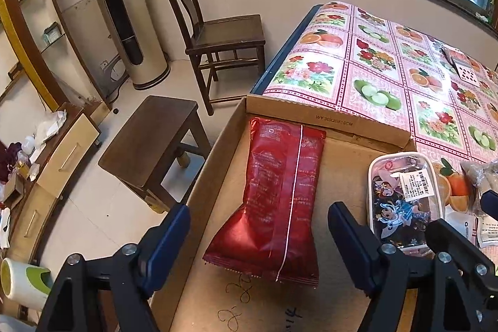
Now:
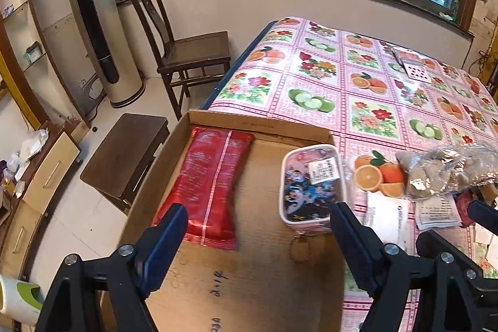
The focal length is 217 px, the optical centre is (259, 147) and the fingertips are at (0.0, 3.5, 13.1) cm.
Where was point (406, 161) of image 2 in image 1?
[473, 173]
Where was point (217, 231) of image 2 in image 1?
[301, 264]
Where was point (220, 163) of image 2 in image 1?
[296, 170]
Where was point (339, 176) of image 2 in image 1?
[434, 193]
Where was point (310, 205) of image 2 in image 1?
[407, 229]
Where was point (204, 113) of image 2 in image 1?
[264, 100]
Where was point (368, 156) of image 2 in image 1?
[437, 164]
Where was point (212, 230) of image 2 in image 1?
[294, 263]
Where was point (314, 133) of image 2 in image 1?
[395, 135]
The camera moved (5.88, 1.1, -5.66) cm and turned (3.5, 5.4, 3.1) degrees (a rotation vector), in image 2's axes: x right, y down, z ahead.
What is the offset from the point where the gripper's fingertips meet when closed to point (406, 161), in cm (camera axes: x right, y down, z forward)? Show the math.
Same point in image 1: (473, 173)
Lens distortion: too large to triangulate
Depth ≈ 26.0 cm
Right of the camera ≈ 21.2 cm
Down from the camera ≈ 1.9 cm
Offset = (right, down, depth) − fingertips = (21.2, 1.9, 26.0) − (0.0, 3.5, 13.1) = (21.2, -1.6, 12.9) cm
If I closed now, would that point be between the fingertips? no
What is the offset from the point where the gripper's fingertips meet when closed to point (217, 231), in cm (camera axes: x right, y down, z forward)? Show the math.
Same point in image 1: (301, 264)
Lens distortion: too large to triangulate
Depth ≈ 18.7 cm
Right of the camera ≈ -3.9 cm
Down from the camera ≈ 7.7 cm
Offset = (right, down, depth) − fingertips = (-3.9, 7.7, 18.7) − (0.0, 3.5, 13.1) = (-3.9, 4.2, 5.6) cm
If I closed now, would that point be between the fingertips? no
